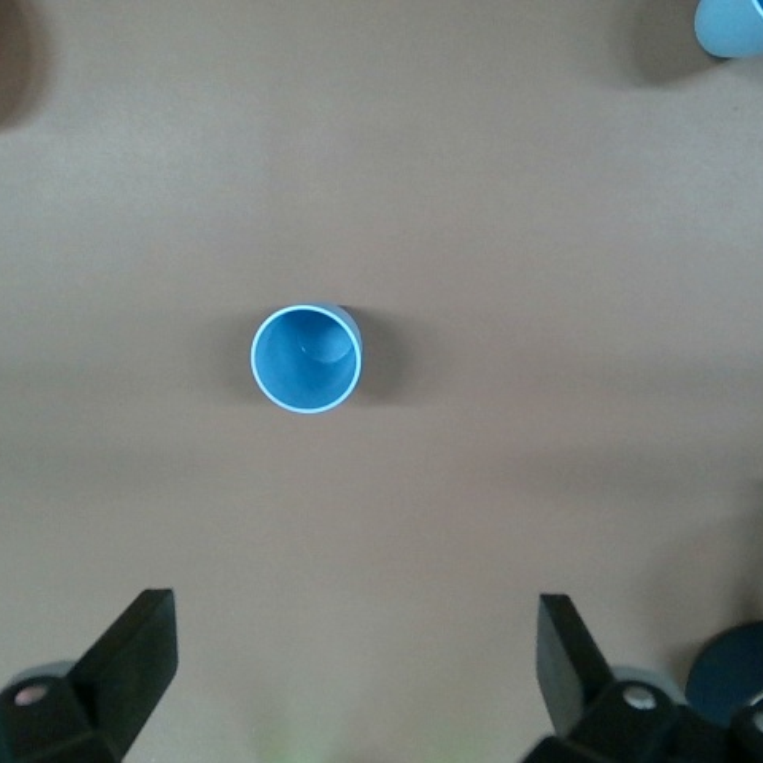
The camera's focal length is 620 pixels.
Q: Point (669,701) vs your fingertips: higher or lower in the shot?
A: Point (669,701) is lower in the shot.
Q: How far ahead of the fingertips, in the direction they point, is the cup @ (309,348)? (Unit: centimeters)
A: The cup @ (309,348): 38.4 centimeters.
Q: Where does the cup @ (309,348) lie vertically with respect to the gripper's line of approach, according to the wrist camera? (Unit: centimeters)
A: Just 4.6 centimeters up.
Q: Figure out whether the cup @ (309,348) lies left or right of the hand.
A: My answer: left.
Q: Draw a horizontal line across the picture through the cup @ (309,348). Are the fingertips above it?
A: No.
